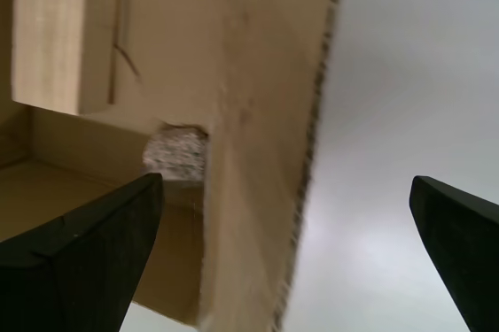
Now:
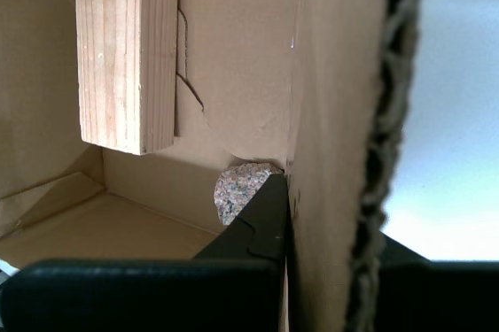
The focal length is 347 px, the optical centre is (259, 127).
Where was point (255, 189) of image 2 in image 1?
[181, 150]
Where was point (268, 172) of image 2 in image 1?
[194, 135]
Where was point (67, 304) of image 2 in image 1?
on the gripper
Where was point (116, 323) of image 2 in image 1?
on the gripper
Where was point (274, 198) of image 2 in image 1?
on the gripper
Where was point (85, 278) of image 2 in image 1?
on the gripper
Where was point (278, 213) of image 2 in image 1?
on the gripper
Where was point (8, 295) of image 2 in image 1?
on the gripper
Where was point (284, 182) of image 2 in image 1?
on the gripper
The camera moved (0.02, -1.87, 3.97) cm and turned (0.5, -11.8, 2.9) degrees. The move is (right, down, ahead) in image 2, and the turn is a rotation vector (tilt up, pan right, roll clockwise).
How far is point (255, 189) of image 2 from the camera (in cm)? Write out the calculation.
Match in image 1: (181, 150)
Lens distortion: small
Without the rotation = (181, 150) rotated by (-0.5, 11.8, -2.9) degrees = (255, 155)
Shift in y = 155 - 189 = -34 px
Pixels from centre = 155 - 127 = 28 px
Depth = (focal length × move down - pixels from centre × move ahead) / shift = (347 × (-1.87) - 28 × 3.97) / (-34) = (-648.89 - 111.16) / (-34) = -760.05 / (-34) = 22.4 cm
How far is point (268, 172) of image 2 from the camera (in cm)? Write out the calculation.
Match in image 1: (194, 135)
Lens distortion: small
Without the rotation = (194, 135) rotated by (-0.5, 11.8, -2.9) degrees = (267, 139)
Shift in y = 139 - 172 = -33 px
Pixels from centre = 139 - 127 = 12 px
Depth = (focal length × move down - pixels from centre × move ahead) / shift = (347 × (-1.87) - 12 × 3.97) / (-33) = (-648.89 - 47.64) / (-33) = -696.53 / (-33) = 21.1 cm
